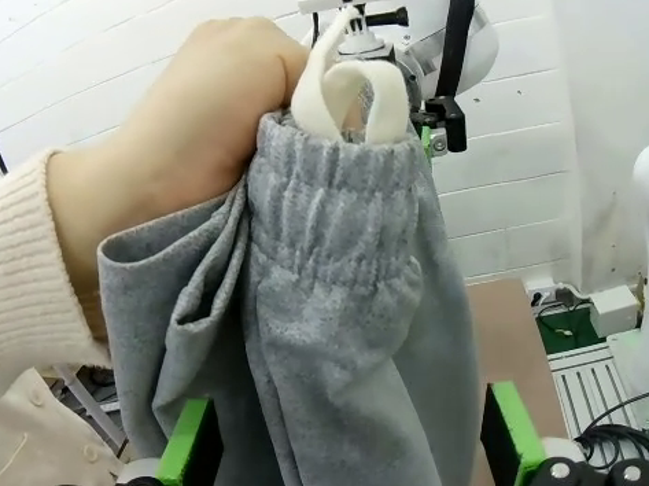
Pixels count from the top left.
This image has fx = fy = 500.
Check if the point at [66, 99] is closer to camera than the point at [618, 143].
nope

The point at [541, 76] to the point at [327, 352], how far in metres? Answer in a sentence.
The estimated distance from the point at [327, 352] to the point at [541, 76] is 1.72 metres.

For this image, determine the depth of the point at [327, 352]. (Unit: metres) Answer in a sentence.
The point at [327, 352] is at a depth of 0.15 metres.

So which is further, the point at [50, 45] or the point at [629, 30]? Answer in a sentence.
Ranking the point at [50, 45] and the point at [629, 30] by depth, the farther comes out as the point at [50, 45].

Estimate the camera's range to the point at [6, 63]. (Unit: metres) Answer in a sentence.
The point at [6, 63] sits 1.77 metres from the camera.

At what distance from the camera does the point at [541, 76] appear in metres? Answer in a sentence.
The z-distance from the camera to the point at [541, 76] is 1.56 metres.

